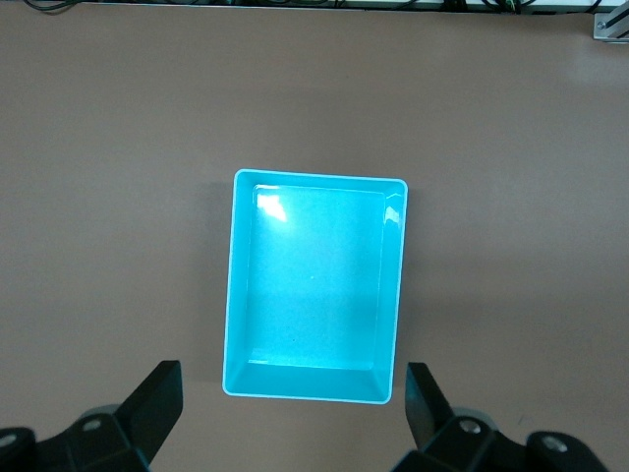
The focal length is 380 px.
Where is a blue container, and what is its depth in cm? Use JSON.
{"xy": [317, 240], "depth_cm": 63.6}
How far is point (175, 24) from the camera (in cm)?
61.6
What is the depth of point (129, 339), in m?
0.636
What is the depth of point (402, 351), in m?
0.647
